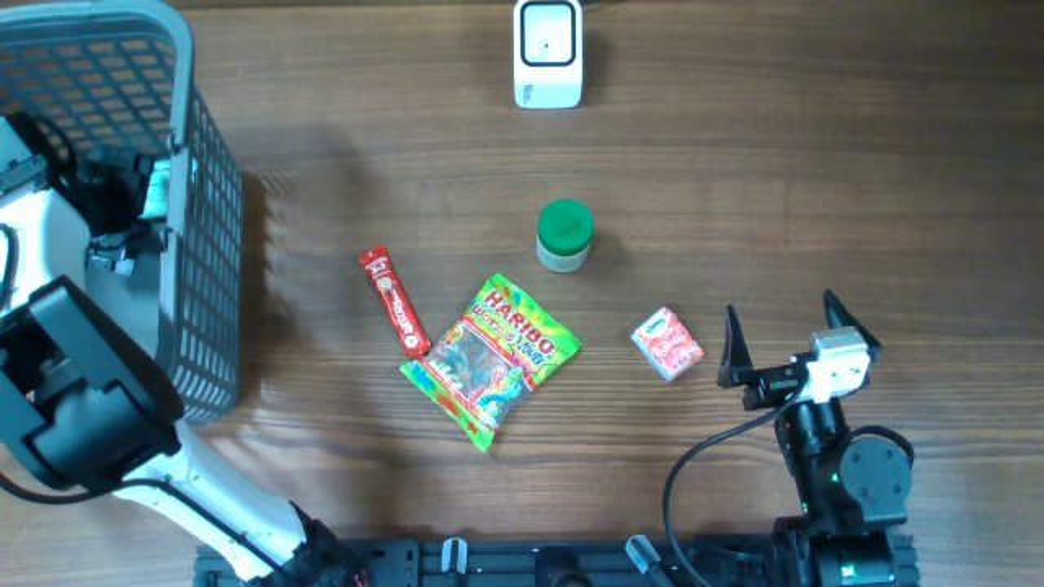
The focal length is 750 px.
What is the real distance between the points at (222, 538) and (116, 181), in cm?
42.6
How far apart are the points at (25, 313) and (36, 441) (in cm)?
8.4
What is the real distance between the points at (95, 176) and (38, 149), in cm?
10.0
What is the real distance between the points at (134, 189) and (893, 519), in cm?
80.3
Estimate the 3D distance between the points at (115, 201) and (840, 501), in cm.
76.1
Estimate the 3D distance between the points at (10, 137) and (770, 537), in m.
0.799
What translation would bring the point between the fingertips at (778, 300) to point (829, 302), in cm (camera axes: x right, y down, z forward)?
4.8, 0.2, -0.4
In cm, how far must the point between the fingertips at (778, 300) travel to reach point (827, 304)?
4.9
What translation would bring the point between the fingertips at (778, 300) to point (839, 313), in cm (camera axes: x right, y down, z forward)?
5.0, 1.2, -2.3
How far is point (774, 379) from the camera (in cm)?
68.0
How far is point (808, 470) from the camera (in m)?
0.664
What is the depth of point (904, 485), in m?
0.583
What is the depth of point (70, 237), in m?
0.613
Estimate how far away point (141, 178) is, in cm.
81.2
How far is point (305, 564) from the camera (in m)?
0.682
